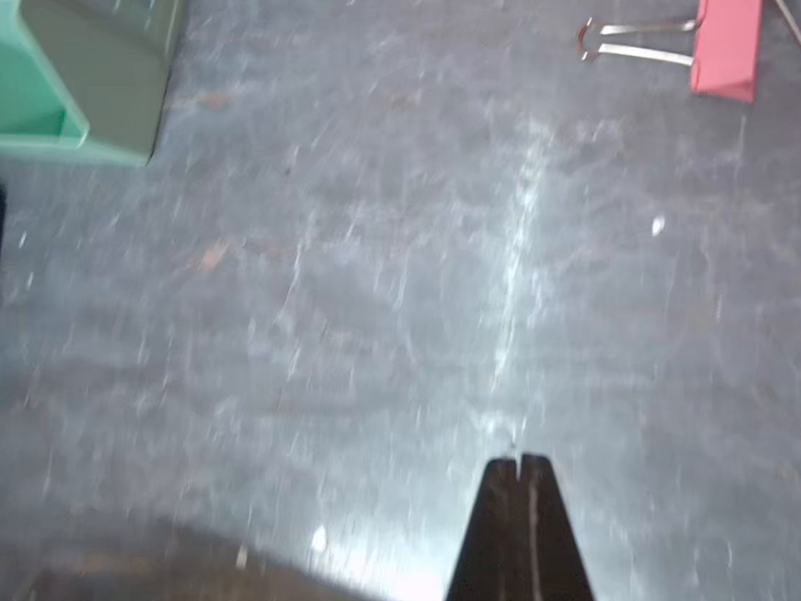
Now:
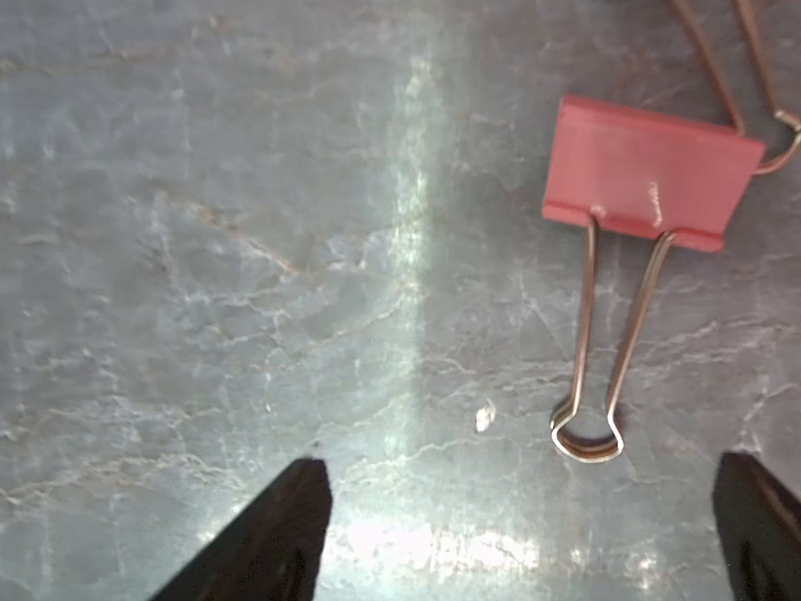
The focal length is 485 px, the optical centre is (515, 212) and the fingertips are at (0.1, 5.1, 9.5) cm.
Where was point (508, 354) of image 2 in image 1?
[674, 190]
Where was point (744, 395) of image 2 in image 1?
out of view
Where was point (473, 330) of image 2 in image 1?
[654, 175]
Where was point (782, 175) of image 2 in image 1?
out of view
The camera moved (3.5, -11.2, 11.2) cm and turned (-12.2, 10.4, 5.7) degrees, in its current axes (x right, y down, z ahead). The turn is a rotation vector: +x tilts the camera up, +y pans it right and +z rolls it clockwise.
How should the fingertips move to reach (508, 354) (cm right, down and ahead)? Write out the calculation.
Match in image 1: (674, 190)
Lens distortion: small
With the camera's turn undone = (674, 190) rotated by (12.2, -10.4, -5.7) degrees = (577, 75)
Parallax in y = 75 - 354 = -279 px
Pixels from centre = 75 - 212 = -137 px
Depth = (focal length × move down - pixels from centre × move ahead) / parallax = (485 × (-11.2) - (-137) × 11.2) / (-279) = (-5432 - (-1534.4)) / (-279) = -3897.6 / (-279) = 14.0 cm
Right of the camera ≈ -0.2 cm
Down from the camera ≈ 3.8 cm
From the fingertips = (right, down, depth) - fingertips = (-0.2, 3.8, 14.0) - (0.1, 5.1, 9.5) = (-0.3, -1.3, 4.5) cm
Between the fingers? no
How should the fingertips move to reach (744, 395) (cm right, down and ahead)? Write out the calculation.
Match in image 1: out of view, so can't triangulate
Depth by eye ≈ 14.4 cm
Right of the camera ≈ 6.8 cm
Down from the camera ≈ 5.1 cm
From the fingertips = (right, down, depth) - fingertips = (6.8, 5.1, 14.4) - (0.1, 5.1, 9.5) = (6.7, 0.0, 4.9) cm
Between the fingers? no
